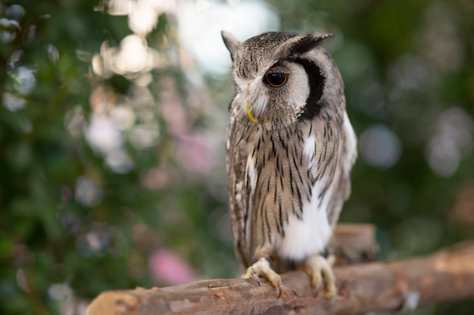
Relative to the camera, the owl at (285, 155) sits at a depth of 21.2 inches.
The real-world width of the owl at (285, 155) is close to 4.0 inches.
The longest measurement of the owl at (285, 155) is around 7.9 inches.
